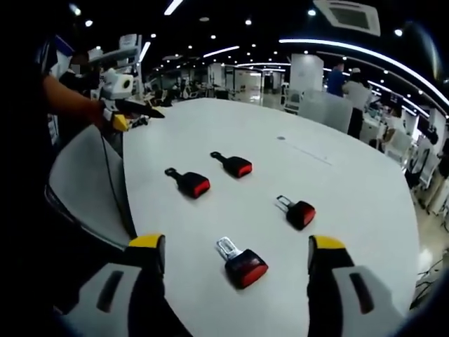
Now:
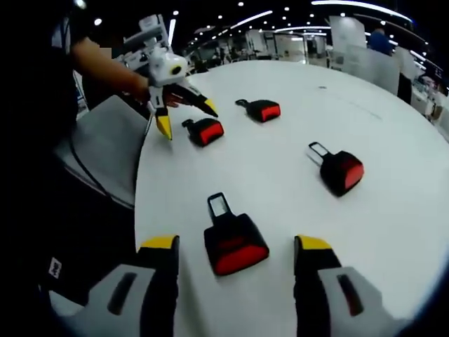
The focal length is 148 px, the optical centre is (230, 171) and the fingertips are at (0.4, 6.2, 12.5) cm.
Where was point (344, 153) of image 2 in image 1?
[302, 202]
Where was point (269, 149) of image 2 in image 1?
[248, 202]
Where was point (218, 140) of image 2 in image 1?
[206, 193]
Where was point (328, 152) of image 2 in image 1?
[291, 202]
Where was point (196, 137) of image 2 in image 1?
[187, 190]
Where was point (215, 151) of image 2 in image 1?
[205, 202]
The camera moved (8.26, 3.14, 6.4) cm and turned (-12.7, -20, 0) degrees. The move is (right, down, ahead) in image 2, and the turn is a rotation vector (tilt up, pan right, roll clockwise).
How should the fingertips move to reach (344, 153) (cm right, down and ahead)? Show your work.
Same point in image 1: (302, 202)
Lens distortion: too large to triangulate
Depth by eye ≈ 14.2 cm
Right of the camera ≈ 14.1 cm
Down from the camera ≈ -2.2 cm
From the fingertips = (right, down, depth) − fingertips = (14.1, -2.2, 14.2) − (0.4, 6.2, 12.5) = (13.7, -8.4, 1.7) cm
If I closed now, would that point be between the fingertips? no
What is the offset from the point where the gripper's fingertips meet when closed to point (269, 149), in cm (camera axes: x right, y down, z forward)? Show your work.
Same point in image 1: (248, 202)
Lens distortion: small
Without the rotation = (248, 202) rotated by (12.7, 20, 0) degrees = (304, 170)
Parallax in x = 304 − 269 = 35 px
Pixels from centre = 304 − 230 = 74 px
Depth = (focal length × move right − pixels from centre × move ahead) ÷ parallax = (148 × 8.26 − 74 × 6.4) ÷ 35 = (1222.48 − 473.6) ÷ 35 = 748.88 ÷ 35 = 21.4 cm
Right of the camera ≈ 5.8 cm
Down from the camera ≈ -3.2 cm
From the fingertips = (right, down, depth) − fingertips = (5.8, -3.2, 21.4) − (0.4, 6.2, 12.5) = (5.4, -9.4, 8.9) cm
If I closed now, would that point be between the fingertips? no
